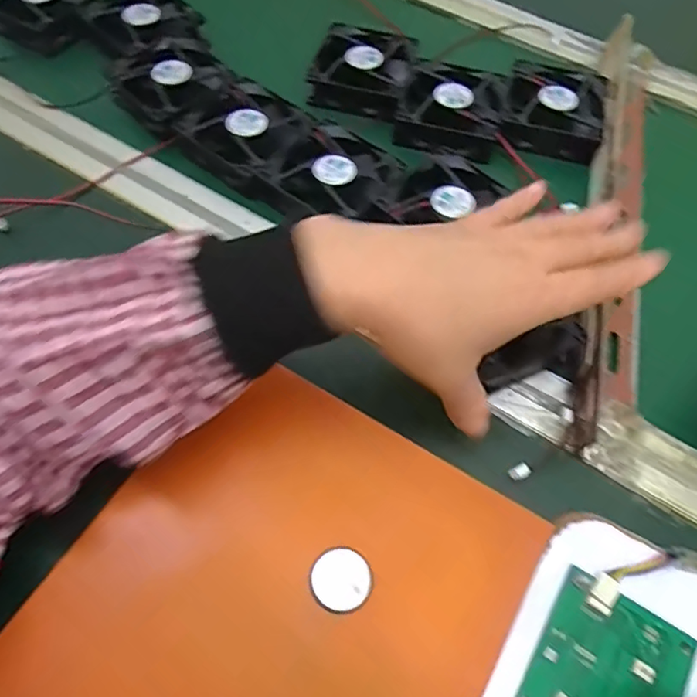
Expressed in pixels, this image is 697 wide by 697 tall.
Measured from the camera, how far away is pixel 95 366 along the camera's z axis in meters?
0.214

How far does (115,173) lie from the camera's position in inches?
16.42

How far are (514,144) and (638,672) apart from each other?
0.361 metres

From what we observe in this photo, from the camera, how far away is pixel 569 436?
1.072 ft

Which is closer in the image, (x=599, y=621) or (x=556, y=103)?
(x=599, y=621)

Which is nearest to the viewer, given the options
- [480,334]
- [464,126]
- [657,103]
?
[480,334]

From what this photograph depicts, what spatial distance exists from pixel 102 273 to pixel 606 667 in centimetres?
28.3

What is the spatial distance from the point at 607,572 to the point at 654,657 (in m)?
0.040

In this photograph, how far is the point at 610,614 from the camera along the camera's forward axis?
0.872ft

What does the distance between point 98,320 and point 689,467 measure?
0.325m

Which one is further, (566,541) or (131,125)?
(131,125)

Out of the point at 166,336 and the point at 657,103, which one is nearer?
the point at 166,336

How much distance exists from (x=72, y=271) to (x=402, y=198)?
0.243m

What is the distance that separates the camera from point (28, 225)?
0.401 meters

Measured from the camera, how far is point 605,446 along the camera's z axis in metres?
0.323

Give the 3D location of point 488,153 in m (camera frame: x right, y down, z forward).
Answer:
(0.113, -0.158, 0.447)

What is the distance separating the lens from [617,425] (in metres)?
0.327

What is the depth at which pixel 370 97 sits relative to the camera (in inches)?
18.18

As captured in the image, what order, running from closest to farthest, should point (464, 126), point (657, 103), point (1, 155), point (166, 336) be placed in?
point (166, 336) < point (464, 126) < point (657, 103) < point (1, 155)

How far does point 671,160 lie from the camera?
0.501 meters

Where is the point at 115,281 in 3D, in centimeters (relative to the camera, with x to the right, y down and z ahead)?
(-9.2, -2.6, 21.9)

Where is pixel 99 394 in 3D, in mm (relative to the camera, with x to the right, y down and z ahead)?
(-99, 18, 220)
